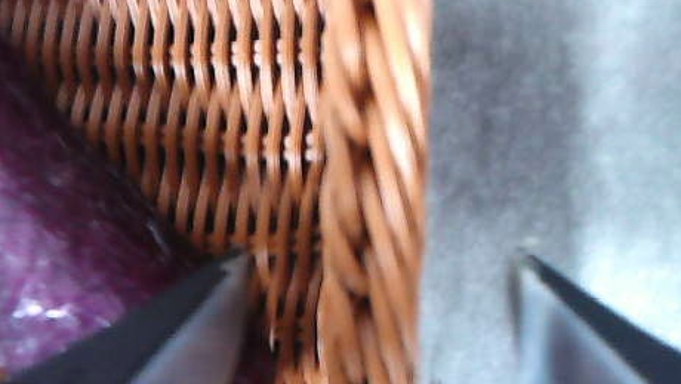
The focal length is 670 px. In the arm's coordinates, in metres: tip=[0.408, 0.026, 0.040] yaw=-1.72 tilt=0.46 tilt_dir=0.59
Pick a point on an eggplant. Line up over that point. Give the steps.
Eggplant: at (6, 211)
Going straight down, the gripper lands at: (388, 263)
Gap right in the picture ≈ -0.061 m
Gap up in the picture ≈ 0.012 m
Picture right, in the arm's axes = (cos(yaw), sin(yaw)) = (cos(-1.72), sin(-1.72)) = (-0.149, -0.989)
Picture up, in the arm's axes = (-sin(yaw), cos(yaw)) = (0.989, -0.149)
Move = gap right * picture right + gap up * picture up = -0.061 * (-0.149, -0.989) + 0.012 * (0.989, -0.149) = (0.021, 0.059) m
Goal = tip + move = (0.408, 0.026) + (0.021, 0.059) = (0.429, 0.085) m
Length of the move = sqrt(0.021^2 + 0.059^2) = 0.063 m
Lined up before the move (within 0.02 m)? 0.063 >= 0.02, so no
